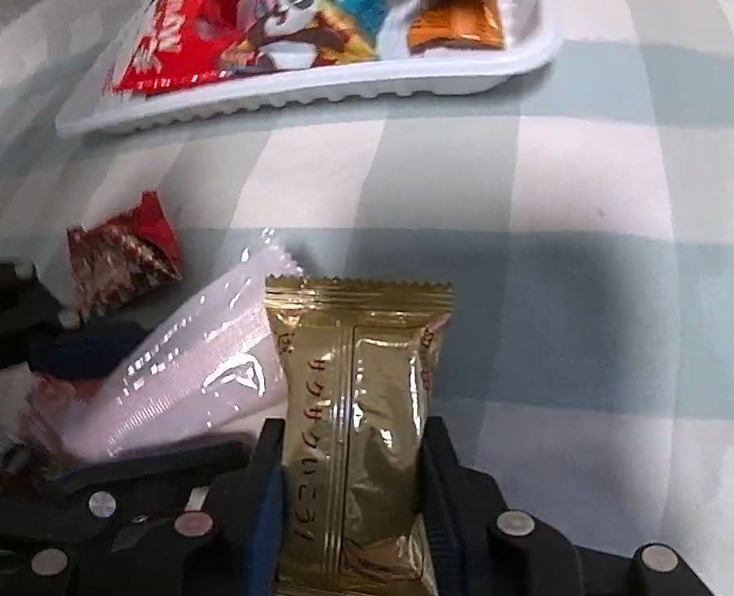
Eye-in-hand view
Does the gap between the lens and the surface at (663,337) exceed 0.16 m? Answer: nope
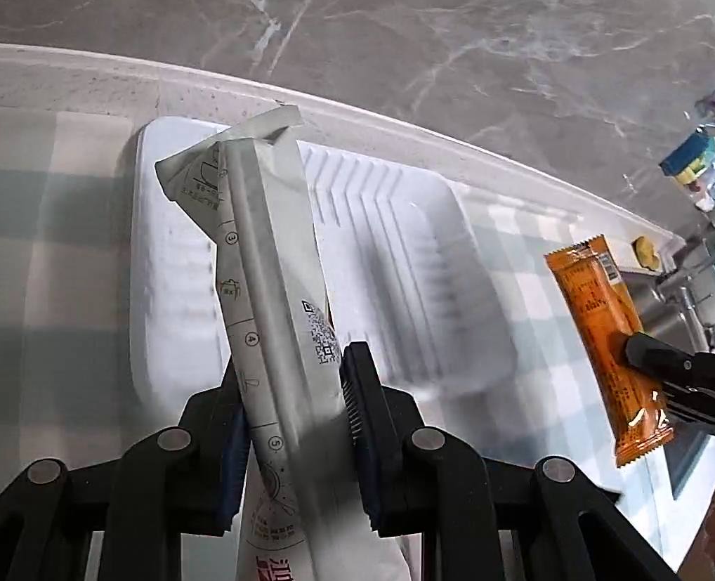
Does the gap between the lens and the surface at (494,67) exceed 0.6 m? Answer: nope
